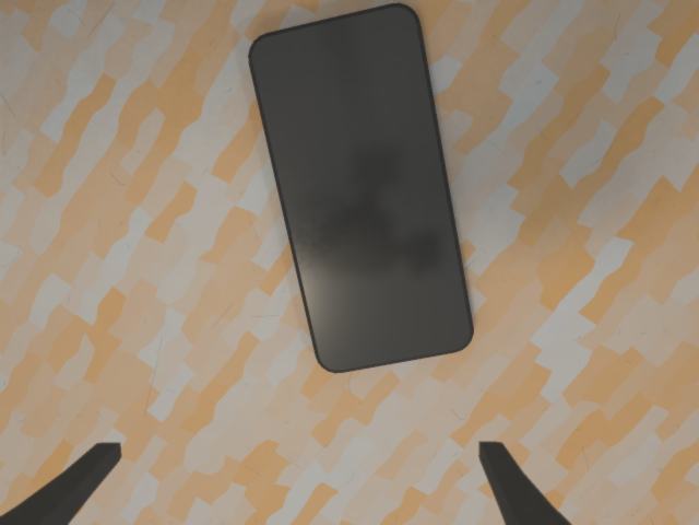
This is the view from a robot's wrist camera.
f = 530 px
Give me the range from the camera to the point at (662, 432). Use inches.
Answer:
Approx. 9.4 inches.
What's the depth of the phone at (364, 187) in this frame, in inches?
Answer:
Approx. 8.6 inches.
How far from the camera would you say the point at (332, 176) is, in inches?
Answer:
Approx. 8.6 inches.
